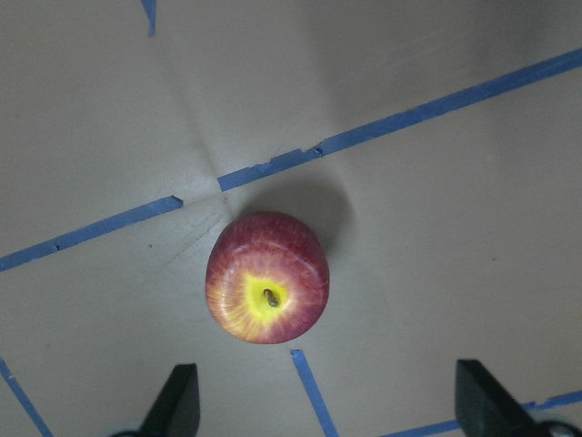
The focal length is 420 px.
**Depth estimate for point (92, 130), please. [inches] Tell me briefly.**
It's roughly 10.9 inches from the lens.

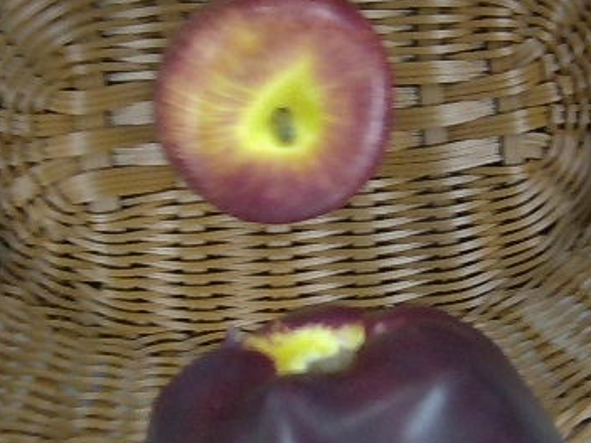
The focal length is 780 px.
**Depth estimate for point (44, 149), please. [inches] Tell me briefly.**
It's roughly 11.5 inches from the lens.

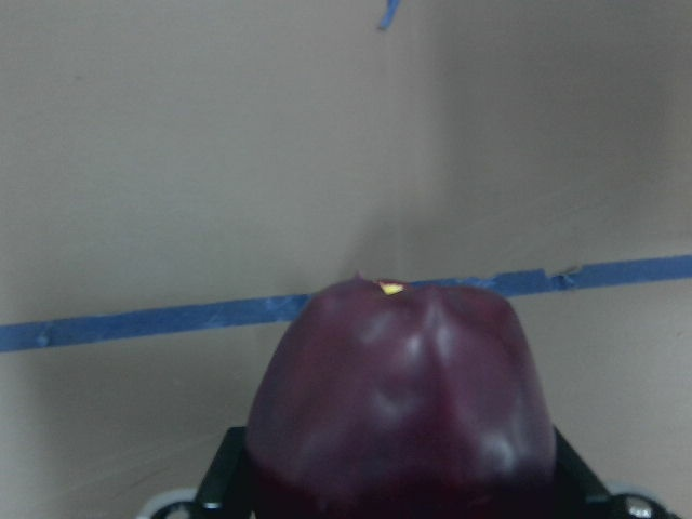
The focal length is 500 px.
**Depth estimate for point (507, 420), please. [inches] Tell me briefly.**
It's roughly 6.4 inches from the lens.

